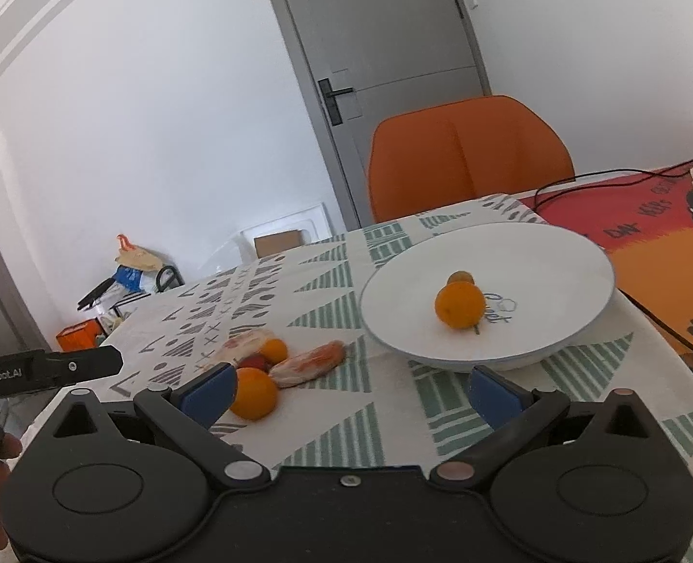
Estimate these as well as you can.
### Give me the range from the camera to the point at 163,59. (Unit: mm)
Somewhere near 1438 millimetres.

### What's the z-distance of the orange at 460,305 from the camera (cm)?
26.0 centimetres or so.

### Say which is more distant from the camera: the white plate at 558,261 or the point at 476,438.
The white plate at 558,261 lies farther out.

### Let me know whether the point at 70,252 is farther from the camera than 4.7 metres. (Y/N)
N

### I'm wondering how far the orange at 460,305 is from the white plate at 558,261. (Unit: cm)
About 10.8 centimetres.

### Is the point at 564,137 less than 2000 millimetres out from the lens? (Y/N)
Y

